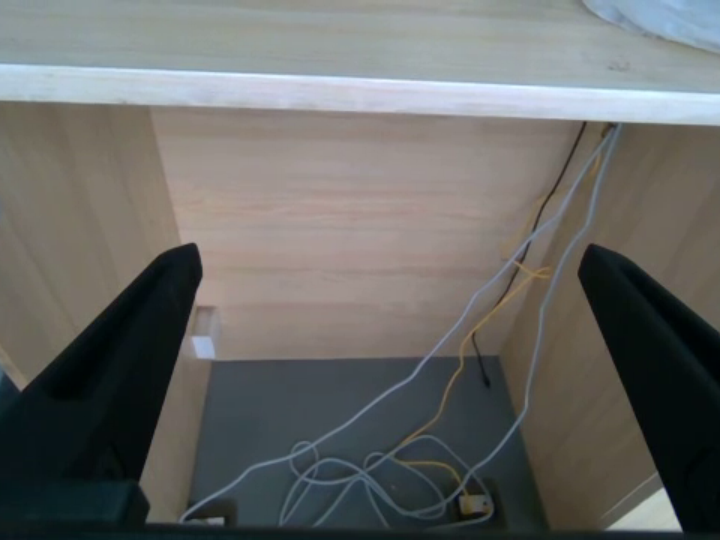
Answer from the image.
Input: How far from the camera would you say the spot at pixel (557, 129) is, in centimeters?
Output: About 80 cm.
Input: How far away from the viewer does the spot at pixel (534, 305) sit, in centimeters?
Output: The depth is 103 cm.
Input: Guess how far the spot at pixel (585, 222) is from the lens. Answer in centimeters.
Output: I'd say 86 cm.
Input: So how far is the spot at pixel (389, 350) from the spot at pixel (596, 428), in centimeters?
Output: approx 49 cm
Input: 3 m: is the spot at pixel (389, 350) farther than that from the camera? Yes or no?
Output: no
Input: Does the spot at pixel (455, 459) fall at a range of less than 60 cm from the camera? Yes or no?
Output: no
